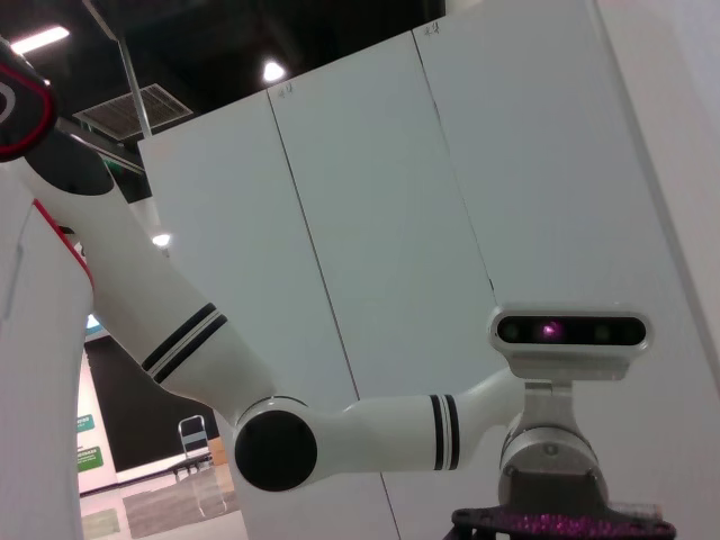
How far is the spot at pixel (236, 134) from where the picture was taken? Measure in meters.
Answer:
1.52 m.
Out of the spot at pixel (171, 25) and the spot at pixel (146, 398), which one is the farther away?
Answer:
The spot at pixel (146, 398).
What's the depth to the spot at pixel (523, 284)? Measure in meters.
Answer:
1.34 m.
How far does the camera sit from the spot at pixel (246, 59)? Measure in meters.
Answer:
4.43 m.
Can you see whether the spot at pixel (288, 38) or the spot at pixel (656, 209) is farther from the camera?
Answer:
The spot at pixel (288, 38).
